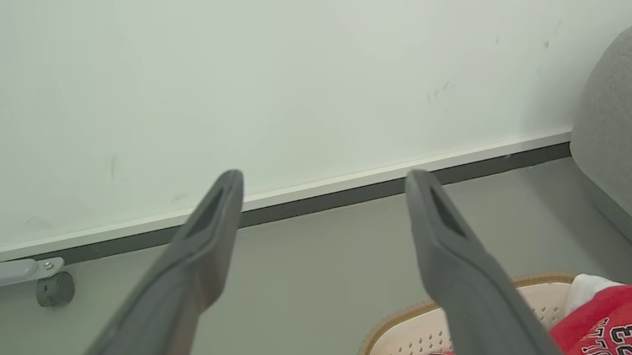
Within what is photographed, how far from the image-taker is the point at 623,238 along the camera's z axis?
627 millimetres

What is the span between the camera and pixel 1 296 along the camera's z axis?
74.0cm

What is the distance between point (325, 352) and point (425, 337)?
0.555 feet

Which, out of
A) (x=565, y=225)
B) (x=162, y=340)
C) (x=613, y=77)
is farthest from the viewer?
(x=565, y=225)

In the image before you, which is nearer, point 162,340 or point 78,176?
point 162,340

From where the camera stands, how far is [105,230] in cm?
74.4

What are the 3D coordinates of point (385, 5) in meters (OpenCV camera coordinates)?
(0.105, -0.258, 0.597)

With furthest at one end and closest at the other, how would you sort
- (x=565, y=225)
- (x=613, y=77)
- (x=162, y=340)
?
(x=565, y=225) → (x=613, y=77) → (x=162, y=340)

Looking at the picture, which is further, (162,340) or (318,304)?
(318,304)

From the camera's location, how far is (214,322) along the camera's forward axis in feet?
2.10

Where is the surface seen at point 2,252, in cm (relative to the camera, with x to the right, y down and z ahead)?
(-56.7, 13.7, 73.4)

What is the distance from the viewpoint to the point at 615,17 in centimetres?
65.2

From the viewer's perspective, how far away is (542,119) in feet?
2.46

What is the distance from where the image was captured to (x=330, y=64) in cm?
63.7

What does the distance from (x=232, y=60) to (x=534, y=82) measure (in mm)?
518

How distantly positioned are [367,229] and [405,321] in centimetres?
30.9

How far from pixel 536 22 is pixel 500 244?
36.8cm

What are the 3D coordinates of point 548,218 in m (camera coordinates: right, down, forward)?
(0.403, 0.070, 0.693)

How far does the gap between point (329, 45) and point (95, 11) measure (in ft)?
1.08

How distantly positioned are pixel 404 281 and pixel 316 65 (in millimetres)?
369

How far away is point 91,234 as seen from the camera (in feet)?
2.44

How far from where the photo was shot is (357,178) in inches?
29.70

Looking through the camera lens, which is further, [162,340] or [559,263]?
[559,263]
